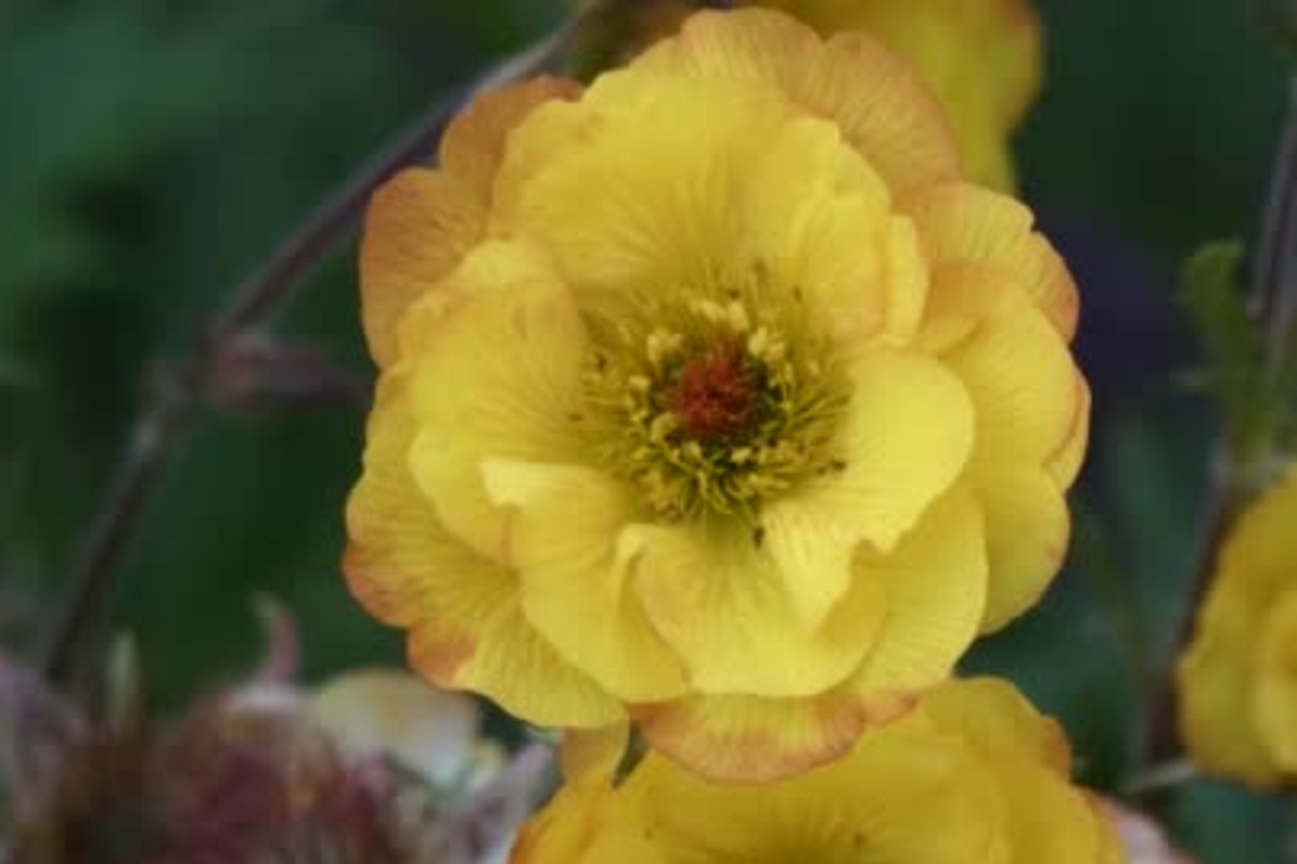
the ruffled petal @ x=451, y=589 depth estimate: 10 in
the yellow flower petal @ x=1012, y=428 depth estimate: 10 in
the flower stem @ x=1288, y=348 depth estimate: 12 in
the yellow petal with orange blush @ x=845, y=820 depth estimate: 10 in
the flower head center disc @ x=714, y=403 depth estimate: 10 in
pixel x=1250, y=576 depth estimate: 12 in
